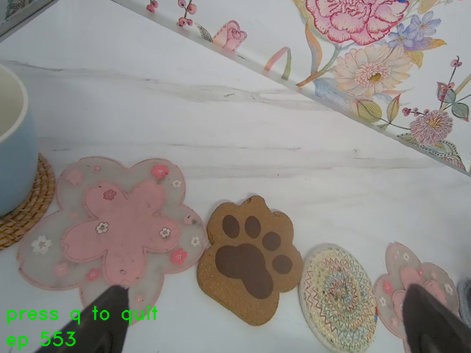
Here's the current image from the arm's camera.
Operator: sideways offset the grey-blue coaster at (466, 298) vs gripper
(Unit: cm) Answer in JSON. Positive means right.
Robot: {"right_cm": 28.9}
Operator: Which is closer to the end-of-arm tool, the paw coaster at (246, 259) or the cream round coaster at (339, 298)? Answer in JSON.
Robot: {"answer": "paw coaster"}
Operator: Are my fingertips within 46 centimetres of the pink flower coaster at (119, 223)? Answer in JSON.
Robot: {"answer": true}
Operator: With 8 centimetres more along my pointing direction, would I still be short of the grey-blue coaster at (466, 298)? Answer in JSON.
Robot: {"answer": true}
